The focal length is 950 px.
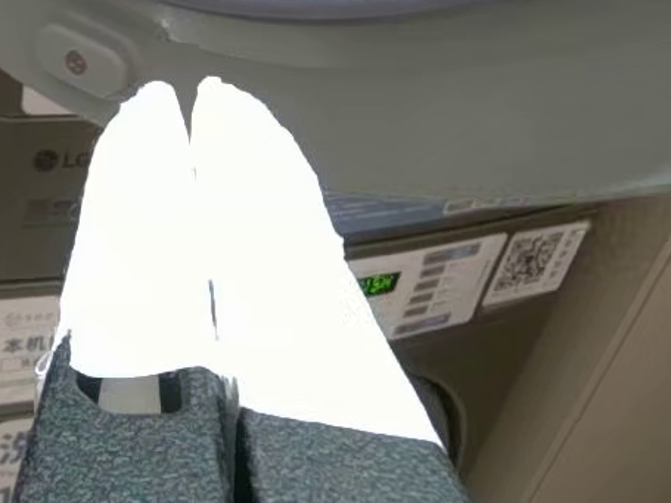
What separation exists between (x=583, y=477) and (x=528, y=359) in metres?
0.30

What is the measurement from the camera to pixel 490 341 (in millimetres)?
1067

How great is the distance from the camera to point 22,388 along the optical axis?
28.03 inches

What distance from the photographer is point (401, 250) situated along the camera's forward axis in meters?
0.85

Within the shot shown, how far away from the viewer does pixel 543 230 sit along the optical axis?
38.24 inches

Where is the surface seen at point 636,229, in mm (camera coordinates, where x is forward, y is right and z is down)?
(1050, 288, -26)

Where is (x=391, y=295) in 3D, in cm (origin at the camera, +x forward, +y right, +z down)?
(88.3, 4.4, 3.7)

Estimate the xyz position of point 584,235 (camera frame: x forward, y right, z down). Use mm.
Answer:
(1025, 235, -20)

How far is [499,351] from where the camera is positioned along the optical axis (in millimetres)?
1099

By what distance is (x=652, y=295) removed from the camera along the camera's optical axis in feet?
3.61

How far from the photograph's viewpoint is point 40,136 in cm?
58.0

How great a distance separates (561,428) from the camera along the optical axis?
4.110 feet

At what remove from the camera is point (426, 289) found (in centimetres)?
92.3
